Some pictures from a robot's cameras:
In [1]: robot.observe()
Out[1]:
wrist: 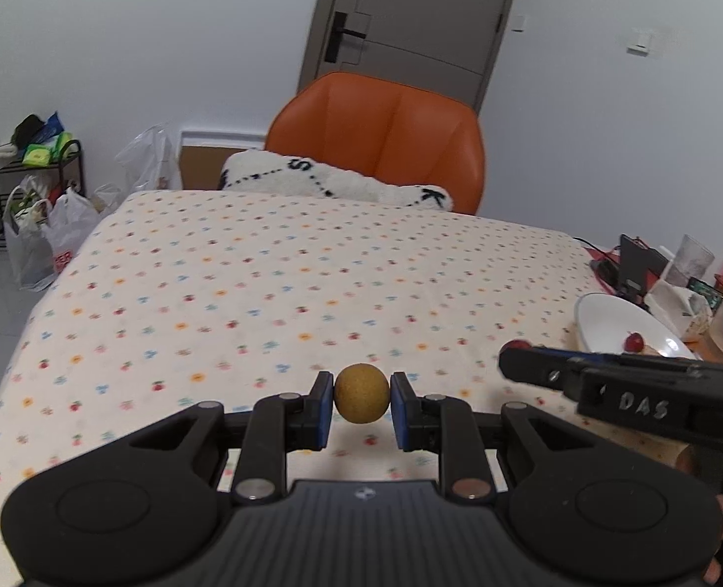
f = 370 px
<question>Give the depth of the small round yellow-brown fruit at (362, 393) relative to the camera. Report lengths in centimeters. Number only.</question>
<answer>13.9</answer>
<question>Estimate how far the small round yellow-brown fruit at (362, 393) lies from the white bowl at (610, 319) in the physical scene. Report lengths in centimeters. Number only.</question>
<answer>33.1</answer>
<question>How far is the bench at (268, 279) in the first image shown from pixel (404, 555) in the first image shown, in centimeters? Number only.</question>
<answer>27.4</answer>
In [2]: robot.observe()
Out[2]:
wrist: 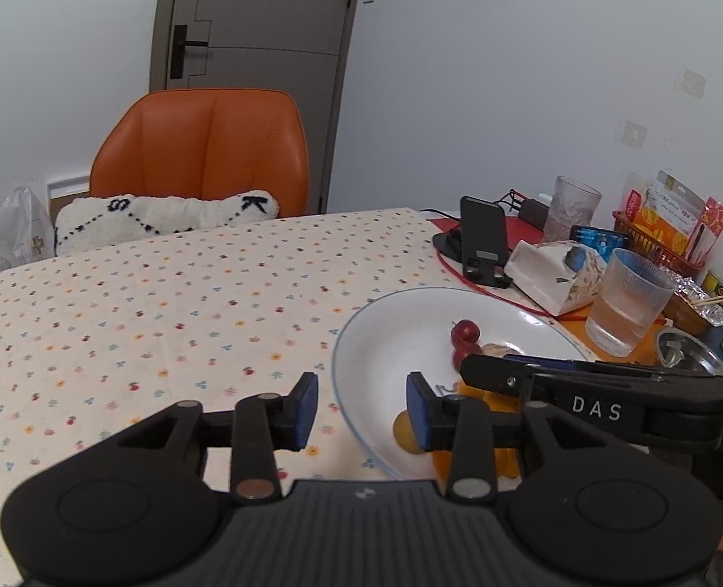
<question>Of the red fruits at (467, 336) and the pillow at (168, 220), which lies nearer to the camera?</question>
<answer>red fruits</answer>
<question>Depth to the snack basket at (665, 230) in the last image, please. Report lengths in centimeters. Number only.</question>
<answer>52.8</answer>
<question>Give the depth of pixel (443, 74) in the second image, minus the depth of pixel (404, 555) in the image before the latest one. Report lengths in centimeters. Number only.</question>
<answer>99.3</answer>
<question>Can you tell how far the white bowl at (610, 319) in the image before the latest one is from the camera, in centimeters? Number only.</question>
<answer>33.3</answer>
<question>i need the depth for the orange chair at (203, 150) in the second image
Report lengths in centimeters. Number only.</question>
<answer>66.8</answer>
